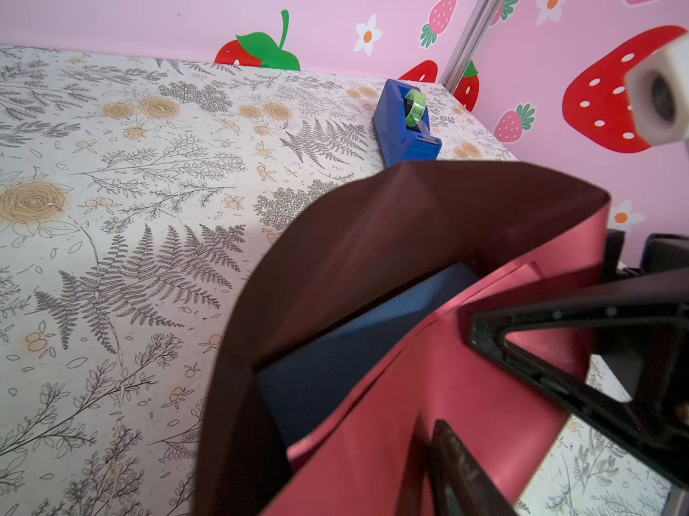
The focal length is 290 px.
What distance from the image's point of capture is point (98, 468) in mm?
169

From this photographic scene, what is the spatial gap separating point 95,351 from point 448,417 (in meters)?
0.233

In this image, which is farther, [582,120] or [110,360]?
[582,120]

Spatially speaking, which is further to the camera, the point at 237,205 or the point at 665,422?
the point at 237,205

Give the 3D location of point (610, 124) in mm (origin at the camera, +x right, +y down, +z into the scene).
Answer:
(483, -226, 518)

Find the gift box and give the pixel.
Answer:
[332, 357]

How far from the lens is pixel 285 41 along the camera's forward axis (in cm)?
52.1

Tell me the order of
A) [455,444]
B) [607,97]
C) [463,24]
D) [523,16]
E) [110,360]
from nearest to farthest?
[455,444]
[110,360]
[607,97]
[523,16]
[463,24]

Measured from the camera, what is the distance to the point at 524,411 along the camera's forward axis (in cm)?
11.7

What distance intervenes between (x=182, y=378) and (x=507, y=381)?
0.208m

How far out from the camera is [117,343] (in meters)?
0.209

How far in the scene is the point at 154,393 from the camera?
0.651ft

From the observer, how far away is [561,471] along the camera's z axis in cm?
24.8

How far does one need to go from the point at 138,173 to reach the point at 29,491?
0.808ft

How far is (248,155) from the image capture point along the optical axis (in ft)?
1.190

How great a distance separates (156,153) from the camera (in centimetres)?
32.1

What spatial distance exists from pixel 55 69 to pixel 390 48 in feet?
1.816

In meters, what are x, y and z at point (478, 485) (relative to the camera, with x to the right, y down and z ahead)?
(0.031, 0.049, 0.063)
